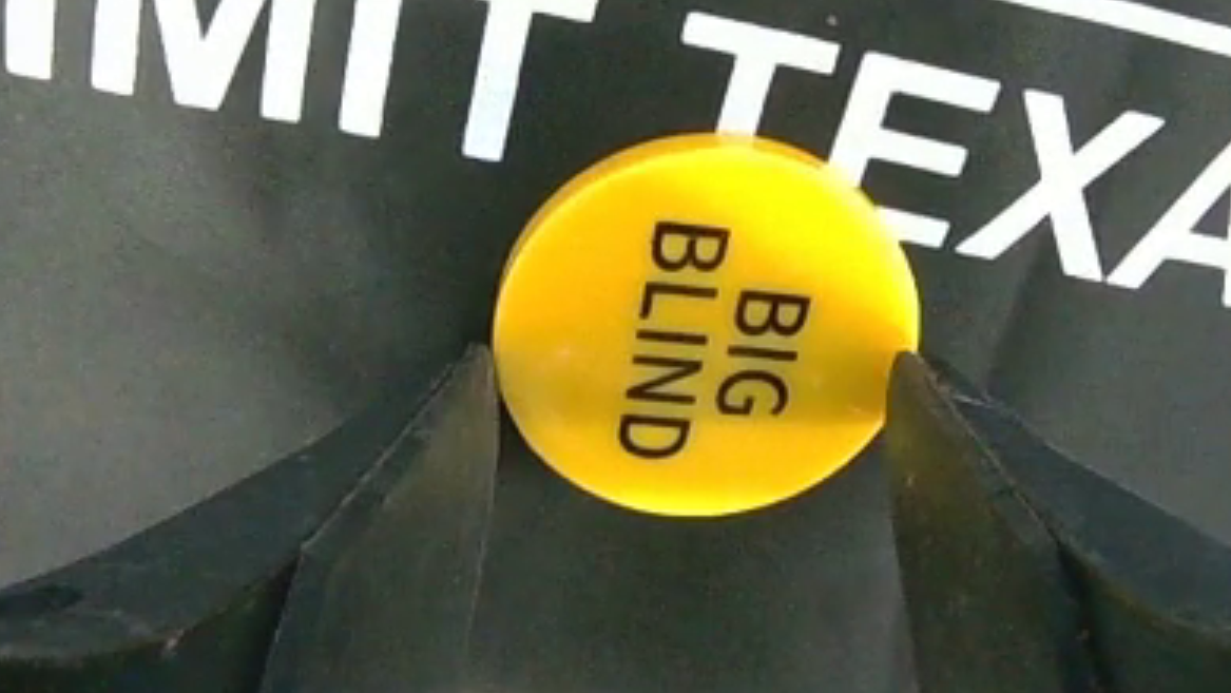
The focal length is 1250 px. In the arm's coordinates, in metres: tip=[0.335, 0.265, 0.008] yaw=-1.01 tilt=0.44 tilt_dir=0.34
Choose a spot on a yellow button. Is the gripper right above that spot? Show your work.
Yellow button: pixel (704, 302)
Spot straight below the gripper: (690, 377)
Error right in the image ~ 0.001 m
Error up in the image ~ 0.011 m
Image right, in the arm's axes = (cos(yaw), sin(yaw)) = (cos(-1.01), sin(-1.01)) = (0.532, -0.847)
Image up, in the arm's axes = (-sin(yaw), cos(yaw)) = (0.847, 0.532)
Move = error right * image right + error up * image up = 0.001 * (0.532, -0.847) + 0.011 * (0.847, 0.532) = (0.010, 0.005) m
New position = tip + move = (0.335, 0.265) + (0.010, 0.005) = (0.345, 0.270) m
Length of the move = sqrt(0.010**2 + 0.005**2) = 0.011 m
Lined up (within 0.02 m)? 0.011 < 0.02, so yes
